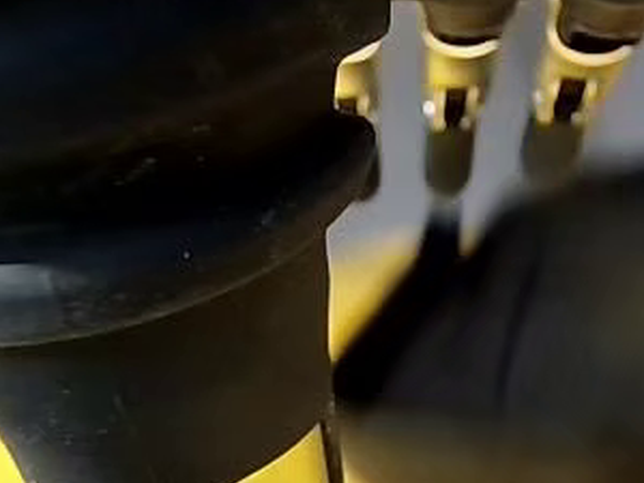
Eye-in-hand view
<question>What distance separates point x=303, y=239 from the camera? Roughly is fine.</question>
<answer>64 millimetres</answer>
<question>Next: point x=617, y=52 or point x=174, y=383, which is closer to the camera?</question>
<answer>point x=174, y=383</answer>
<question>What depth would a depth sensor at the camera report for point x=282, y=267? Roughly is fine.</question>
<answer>66 millimetres</answer>
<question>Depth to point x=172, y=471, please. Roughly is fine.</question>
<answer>68 millimetres</answer>
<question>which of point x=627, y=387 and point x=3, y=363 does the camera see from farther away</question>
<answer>point x=627, y=387</answer>
